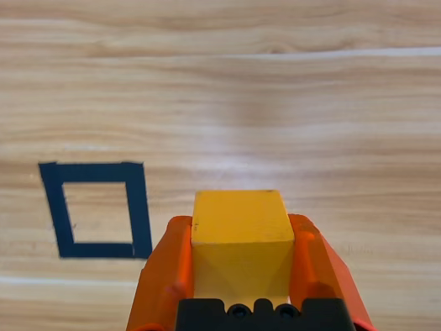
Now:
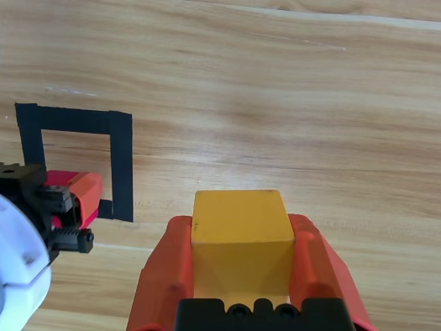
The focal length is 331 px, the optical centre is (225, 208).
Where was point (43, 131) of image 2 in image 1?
[64, 185]
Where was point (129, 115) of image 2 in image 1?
[141, 164]
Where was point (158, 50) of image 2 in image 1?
[161, 103]
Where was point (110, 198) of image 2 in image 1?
[130, 241]
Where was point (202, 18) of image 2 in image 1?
[200, 70]
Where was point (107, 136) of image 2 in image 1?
[123, 184]
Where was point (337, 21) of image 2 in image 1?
[329, 57]
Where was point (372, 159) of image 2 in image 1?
[380, 183]
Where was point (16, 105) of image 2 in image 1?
[39, 164]
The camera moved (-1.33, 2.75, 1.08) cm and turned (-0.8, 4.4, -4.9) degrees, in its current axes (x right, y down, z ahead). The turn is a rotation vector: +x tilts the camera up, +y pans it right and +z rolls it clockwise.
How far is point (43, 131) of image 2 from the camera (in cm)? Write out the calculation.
Same point in image 1: (64, 185)
Lens distortion: small
Without the rotation = (64, 185) rotated by (0.8, -4.4, 4.9) degrees = (34, 164)
Parallax in y = 164 − 131 = 33 px
Pixels from centre = 164 − 208 = -44 px
Depth = (focal length × move down − pixels from centre × move ahead) / parallax = (331 × 2.75 − (-44) × 1.08) / 33 = (910.25 − (-47.52)) / 33 = 957.77 / 33 = 29.0 cm
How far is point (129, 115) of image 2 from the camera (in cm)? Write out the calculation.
Same point in image 1: (141, 164)
Lens distortion: small
Without the rotation = (141, 164) rotated by (0.8, -4.4, 4.9) degrees = (118, 150)
Parallax in y = 150 − 115 = 35 px
Pixels from centre = 150 − 208 = -58 px
Depth = (focal length × move down − pixels from centre × move ahead) / parallax = (331 × 2.75 − (-58) × 1.08) / 35 = (910.25 − (-62.64)) / 35 = 972.89 / 35 = 27.8 cm
